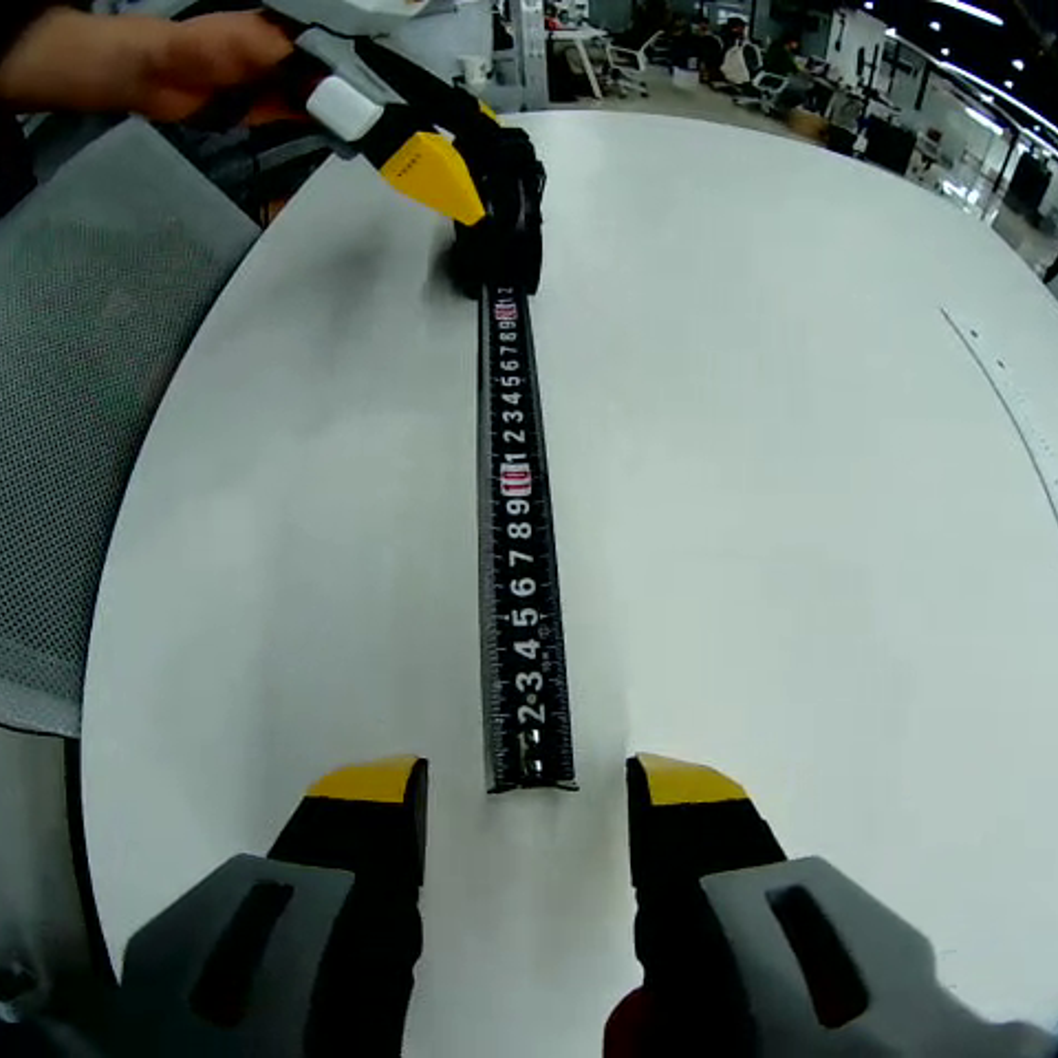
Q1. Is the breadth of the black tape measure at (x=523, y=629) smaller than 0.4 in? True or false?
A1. False.

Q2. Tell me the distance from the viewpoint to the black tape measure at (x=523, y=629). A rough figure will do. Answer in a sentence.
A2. Its depth is about 5 in.

